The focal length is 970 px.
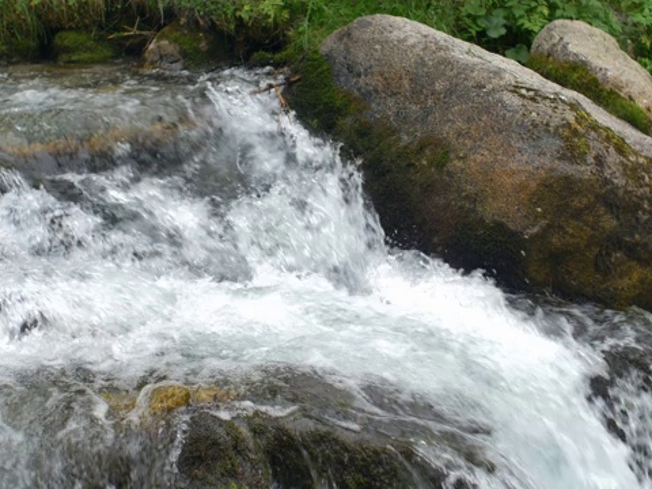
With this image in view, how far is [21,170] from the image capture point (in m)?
5.35

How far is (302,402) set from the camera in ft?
12.3

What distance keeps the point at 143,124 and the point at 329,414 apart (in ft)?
9.68

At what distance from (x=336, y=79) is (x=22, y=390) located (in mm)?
3430

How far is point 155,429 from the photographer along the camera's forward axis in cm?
340

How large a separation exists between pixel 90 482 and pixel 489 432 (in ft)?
5.42

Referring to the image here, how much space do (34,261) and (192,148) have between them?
152 cm

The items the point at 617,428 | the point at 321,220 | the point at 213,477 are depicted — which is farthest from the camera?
the point at 321,220

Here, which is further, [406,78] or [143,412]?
[406,78]

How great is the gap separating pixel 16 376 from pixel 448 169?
2864 millimetres

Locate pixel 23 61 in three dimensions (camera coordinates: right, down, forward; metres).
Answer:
(-2.34, -1.42, 7.60)

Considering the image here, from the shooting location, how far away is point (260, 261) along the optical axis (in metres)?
5.53

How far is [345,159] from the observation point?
619cm

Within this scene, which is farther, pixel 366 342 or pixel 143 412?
pixel 366 342

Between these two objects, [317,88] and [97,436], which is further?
[317,88]

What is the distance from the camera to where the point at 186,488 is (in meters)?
3.25

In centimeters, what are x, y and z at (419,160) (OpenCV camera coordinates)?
(57, -51, 588)

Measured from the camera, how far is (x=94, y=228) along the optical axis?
17.1 feet

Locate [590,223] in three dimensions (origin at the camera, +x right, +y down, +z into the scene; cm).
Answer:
(151, -12, 549)

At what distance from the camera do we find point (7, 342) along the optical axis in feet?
13.9

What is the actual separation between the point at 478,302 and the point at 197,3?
3543mm

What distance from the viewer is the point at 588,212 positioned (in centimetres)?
549

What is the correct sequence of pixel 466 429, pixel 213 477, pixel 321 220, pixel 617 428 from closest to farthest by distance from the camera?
pixel 213 477
pixel 466 429
pixel 617 428
pixel 321 220
